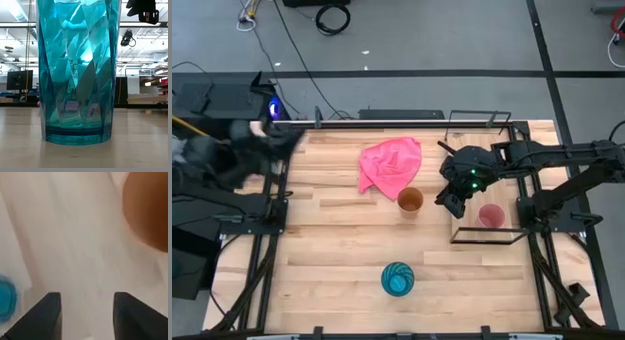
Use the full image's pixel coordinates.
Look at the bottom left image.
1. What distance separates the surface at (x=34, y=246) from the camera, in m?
0.406
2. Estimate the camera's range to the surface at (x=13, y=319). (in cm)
39.9
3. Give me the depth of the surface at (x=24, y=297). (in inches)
15.7
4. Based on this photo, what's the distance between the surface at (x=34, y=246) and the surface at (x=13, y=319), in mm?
91
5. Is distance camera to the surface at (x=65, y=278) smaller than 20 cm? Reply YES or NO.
NO
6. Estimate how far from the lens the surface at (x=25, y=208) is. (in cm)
42.2
